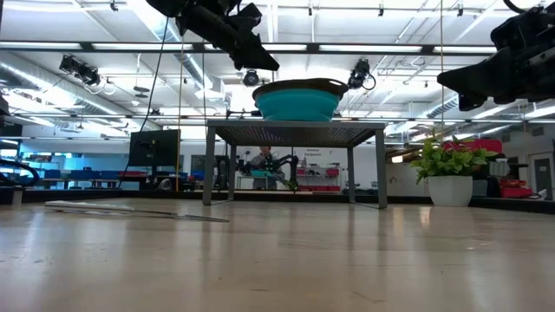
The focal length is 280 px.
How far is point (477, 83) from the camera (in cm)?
37.5
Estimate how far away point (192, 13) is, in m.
0.558
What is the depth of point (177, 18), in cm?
55.9
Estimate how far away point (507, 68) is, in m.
0.353
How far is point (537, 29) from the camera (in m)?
0.353
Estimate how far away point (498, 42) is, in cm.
40.9
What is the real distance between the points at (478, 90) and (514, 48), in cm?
8.3
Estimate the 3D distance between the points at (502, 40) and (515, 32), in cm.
2.4
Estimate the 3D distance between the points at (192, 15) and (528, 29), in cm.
54.3
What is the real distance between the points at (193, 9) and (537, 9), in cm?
54.2
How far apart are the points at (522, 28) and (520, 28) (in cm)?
0.2
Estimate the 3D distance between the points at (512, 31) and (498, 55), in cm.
5.2
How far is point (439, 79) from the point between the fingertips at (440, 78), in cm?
0.1
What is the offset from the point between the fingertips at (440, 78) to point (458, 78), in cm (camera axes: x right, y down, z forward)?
1.8, 0.3, -1.1
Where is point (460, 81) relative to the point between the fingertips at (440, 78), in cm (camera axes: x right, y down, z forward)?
2.1, 0.8, -1.2
